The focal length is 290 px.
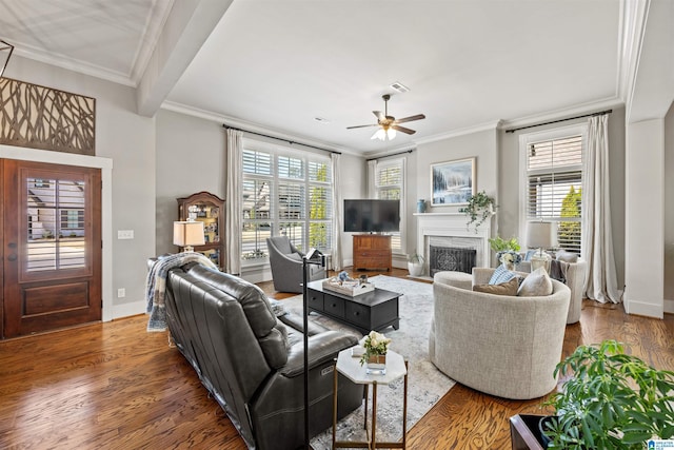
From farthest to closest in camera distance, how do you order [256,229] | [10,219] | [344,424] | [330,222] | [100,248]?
1. [330,222]
2. [256,229]
3. [100,248]
4. [10,219]
5. [344,424]

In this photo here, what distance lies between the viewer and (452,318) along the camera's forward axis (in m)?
2.21

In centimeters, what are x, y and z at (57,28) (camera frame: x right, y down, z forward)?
(-274, -192, 283)

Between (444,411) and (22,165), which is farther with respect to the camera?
(22,165)

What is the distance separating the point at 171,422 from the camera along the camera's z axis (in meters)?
1.89

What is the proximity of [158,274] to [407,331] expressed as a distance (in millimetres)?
2552

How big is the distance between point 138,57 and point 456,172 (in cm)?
552

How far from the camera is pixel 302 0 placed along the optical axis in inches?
95.8

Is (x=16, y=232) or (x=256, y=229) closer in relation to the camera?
(x=16, y=232)

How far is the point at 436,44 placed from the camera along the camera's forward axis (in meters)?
3.03

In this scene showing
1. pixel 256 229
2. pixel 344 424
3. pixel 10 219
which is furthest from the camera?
pixel 256 229

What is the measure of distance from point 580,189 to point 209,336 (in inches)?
230

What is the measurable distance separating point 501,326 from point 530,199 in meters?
4.26

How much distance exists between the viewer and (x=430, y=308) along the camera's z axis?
160 inches

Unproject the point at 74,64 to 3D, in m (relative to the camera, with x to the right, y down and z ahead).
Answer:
(-3.13, -1.91, 3.45)

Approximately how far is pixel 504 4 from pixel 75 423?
14.8 feet

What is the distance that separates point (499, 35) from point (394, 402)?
3488mm

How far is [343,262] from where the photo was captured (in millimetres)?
7422

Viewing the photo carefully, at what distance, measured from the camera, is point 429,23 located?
2.72 meters

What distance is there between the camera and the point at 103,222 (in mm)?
3682

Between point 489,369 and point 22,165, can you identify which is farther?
point 22,165

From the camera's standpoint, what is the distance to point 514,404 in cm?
204

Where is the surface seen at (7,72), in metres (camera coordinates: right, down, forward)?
(-3.58, -1.66, 3.14)
